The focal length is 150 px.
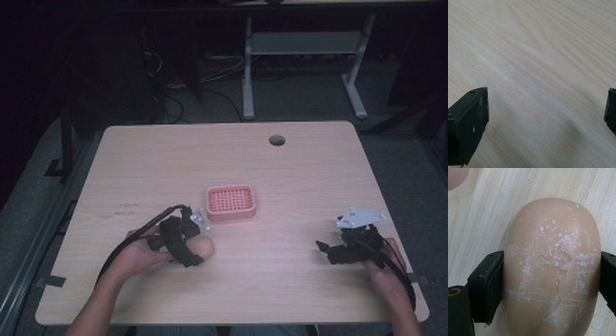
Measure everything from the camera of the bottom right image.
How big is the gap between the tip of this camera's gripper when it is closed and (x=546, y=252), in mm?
41

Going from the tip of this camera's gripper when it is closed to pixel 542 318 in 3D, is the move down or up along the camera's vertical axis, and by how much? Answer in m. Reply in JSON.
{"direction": "down", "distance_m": 0.025}

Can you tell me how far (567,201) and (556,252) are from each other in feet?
0.10

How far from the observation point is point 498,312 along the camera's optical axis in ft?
0.32

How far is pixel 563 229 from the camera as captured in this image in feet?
0.24

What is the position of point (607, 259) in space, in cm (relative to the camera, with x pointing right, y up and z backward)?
(4.0, -0.4, -8.0)

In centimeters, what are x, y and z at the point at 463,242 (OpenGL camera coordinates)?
(-4.9, 0.7, -10.9)

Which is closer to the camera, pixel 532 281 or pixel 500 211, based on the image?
pixel 532 281

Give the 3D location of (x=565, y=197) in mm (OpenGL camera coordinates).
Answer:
(25, 40, -108)

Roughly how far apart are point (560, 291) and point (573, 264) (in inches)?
0.56

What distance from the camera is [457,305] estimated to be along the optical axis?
0.06m

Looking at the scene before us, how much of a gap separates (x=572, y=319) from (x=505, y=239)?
0.219ft

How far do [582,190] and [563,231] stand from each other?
2.11 inches

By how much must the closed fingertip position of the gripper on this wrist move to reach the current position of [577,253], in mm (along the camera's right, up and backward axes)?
(9, 6, 40)

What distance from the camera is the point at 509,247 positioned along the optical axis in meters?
0.08

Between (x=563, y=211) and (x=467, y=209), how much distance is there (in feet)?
0.23

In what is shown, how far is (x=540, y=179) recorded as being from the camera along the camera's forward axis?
109mm

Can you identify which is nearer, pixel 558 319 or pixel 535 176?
pixel 558 319

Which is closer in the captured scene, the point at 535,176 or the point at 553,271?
the point at 553,271

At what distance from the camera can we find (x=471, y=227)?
0.11 m

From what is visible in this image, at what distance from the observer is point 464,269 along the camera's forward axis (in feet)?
0.35

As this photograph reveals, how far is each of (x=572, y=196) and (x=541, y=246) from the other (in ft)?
0.19

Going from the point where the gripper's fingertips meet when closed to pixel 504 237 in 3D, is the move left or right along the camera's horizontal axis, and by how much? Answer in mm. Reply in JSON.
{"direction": "left", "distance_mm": 33}

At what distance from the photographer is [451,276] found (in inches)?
4.26

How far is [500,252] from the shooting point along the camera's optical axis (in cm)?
9.4
